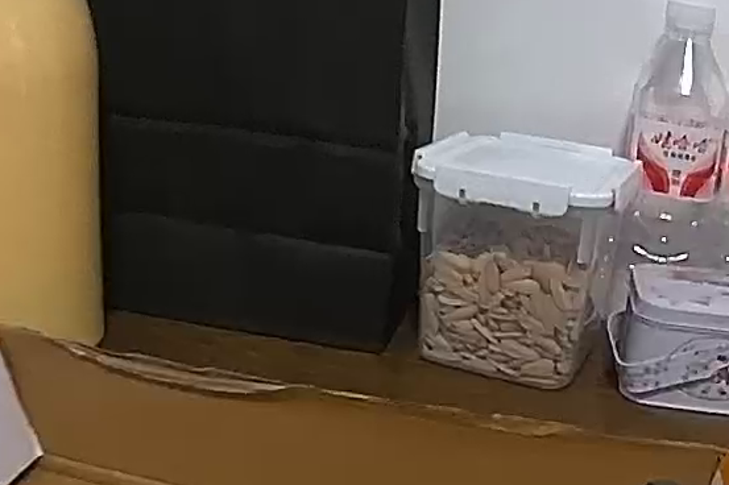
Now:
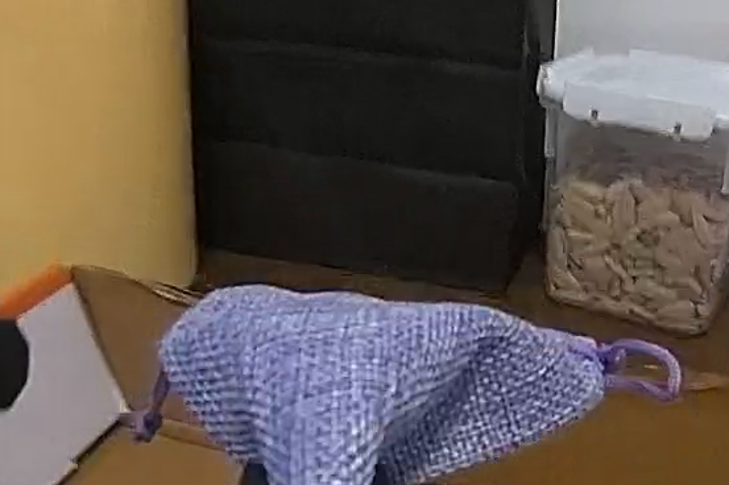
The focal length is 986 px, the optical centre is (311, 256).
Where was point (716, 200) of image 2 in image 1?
[573, 269]
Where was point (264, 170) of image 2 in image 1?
[165, 240]
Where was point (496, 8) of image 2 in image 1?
[376, 96]
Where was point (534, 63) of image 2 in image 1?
[411, 146]
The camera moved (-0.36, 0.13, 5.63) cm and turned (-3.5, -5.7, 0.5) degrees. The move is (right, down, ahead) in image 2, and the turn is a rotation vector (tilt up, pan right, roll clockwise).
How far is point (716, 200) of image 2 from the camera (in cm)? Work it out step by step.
Match in image 1: (573, 269)
Lens distortion: too large to triangulate
Estimated depth ≈ 46.2 cm
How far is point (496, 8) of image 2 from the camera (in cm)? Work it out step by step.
Match in image 1: (376, 96)
Lens distortion: too large to triangulate
Estimated depth ≈ 49.1 cm
